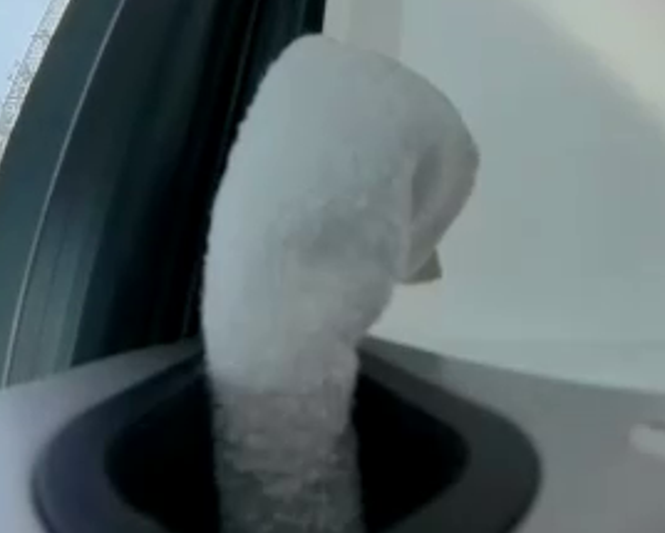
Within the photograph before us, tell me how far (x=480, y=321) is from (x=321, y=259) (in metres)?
0.160

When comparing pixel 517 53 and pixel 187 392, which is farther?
pixel 517 53

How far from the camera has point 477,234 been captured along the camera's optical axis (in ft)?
0.711

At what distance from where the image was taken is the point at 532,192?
0.221 m

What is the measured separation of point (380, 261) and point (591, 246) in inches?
7.81

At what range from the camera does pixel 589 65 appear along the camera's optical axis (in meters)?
0.233

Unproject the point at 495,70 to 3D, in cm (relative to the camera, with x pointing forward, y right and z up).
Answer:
(22.4, 11.4, 12.2)

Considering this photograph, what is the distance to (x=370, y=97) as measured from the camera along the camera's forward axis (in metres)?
0.089

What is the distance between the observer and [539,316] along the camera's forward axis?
0.715ft

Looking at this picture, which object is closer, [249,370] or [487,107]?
[249,370]

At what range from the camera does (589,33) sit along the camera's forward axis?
0.772 feet

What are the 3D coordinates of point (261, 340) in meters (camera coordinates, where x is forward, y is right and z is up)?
(0.084, -0.015, -0.017)

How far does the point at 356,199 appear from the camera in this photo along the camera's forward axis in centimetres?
8.6

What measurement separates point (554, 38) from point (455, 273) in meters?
0.191

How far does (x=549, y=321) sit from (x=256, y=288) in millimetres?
198

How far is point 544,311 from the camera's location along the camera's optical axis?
0.218m

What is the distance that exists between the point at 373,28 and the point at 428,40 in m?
0.038

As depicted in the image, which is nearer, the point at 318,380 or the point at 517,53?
the point at 318,380

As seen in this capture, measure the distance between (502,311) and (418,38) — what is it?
0.581 ft

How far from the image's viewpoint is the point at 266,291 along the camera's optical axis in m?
0.082

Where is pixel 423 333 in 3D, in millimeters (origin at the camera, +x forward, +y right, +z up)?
(214, 49, -37)
